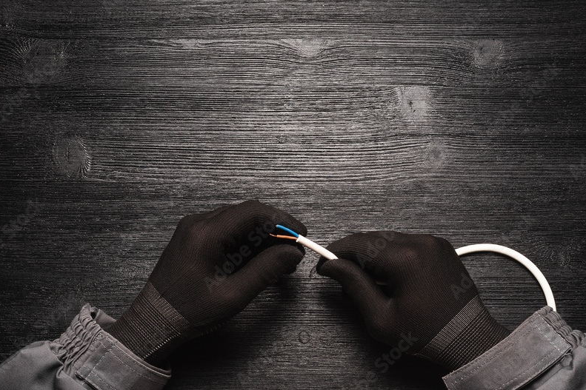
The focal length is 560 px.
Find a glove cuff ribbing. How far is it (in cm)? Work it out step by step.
Position in the image: (464, 337)
Edge pixels: (429, 360), (493, 318)
Size in the image = sqrt((493 - 429)^2 + (360 - 318)^2) = 77 px
Real size: about 6.6 cm
Depth = focal length * real size / size in the image = 560 * 6.6 / 77 = 48.0 cm
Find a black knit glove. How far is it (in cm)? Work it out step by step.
Position in the image: (207, 276)
Edge pixels: (124, 344), (284, 212)
Size in the image = sqrt((284 - 124)^2 + (344 - 212)^2) = 207 px
Real size: about 18.2 cm
Depth = focal length * real size / size in the image = 560 * 18.2 / 207 = 49.2 cm
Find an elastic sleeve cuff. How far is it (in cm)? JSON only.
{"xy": [512, 362], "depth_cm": 46.5}
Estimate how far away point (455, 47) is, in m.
0.558
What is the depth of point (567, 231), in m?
0.550
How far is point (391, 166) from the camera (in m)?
0.550
